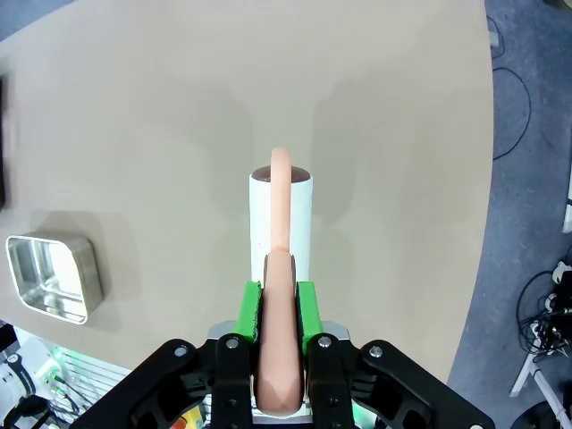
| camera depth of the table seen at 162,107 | 35.0 cm. |
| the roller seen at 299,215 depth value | 20.4 cm. |
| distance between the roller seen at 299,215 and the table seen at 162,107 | 25.1 cm. |
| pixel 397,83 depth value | 30.6 cm. |
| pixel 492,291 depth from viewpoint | 122.1 cm. |
